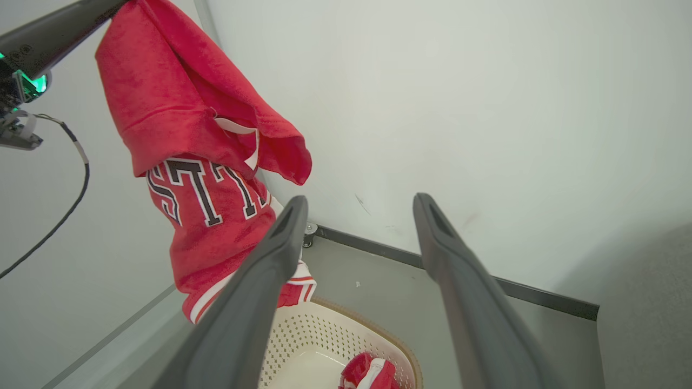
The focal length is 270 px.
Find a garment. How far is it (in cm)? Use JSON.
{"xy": [203, 131], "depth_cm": 19.0}
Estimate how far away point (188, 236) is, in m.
0.22
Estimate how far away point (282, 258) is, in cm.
8.2
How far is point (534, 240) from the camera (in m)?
0.52
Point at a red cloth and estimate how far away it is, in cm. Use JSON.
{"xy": [368, 371], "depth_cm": 37.5}
